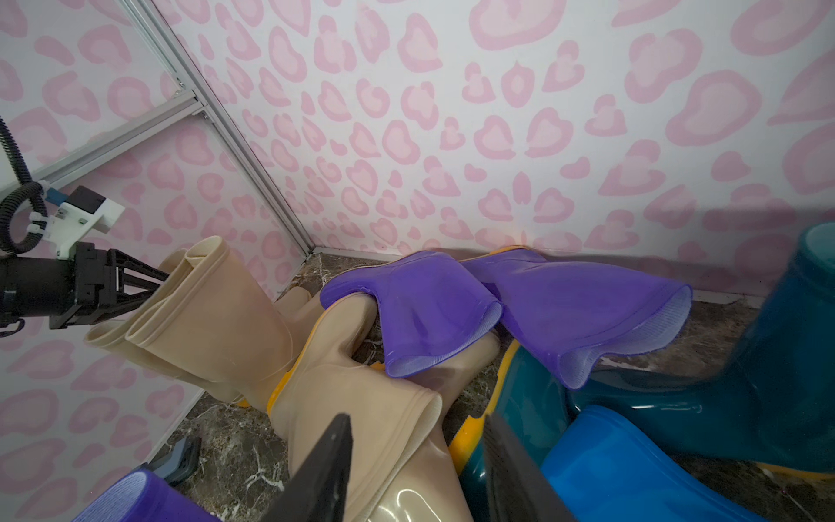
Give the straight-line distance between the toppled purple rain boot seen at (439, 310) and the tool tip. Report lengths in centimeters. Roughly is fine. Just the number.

33

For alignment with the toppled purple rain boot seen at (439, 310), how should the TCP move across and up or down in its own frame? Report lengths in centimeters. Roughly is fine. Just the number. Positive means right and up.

[3, -16]

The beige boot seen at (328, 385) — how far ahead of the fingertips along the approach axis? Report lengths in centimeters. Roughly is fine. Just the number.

21

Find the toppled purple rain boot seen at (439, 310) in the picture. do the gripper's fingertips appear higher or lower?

lower

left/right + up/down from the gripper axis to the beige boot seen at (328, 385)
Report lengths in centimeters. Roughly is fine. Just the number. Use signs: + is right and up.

[-12, -22]

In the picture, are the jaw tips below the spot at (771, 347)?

yes

